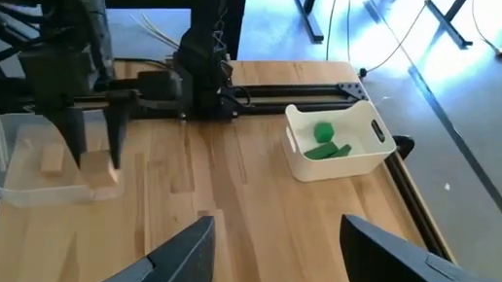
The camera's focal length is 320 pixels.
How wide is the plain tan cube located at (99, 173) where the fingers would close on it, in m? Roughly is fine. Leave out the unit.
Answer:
0.03
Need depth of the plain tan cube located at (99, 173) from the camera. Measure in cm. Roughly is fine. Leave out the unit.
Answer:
34
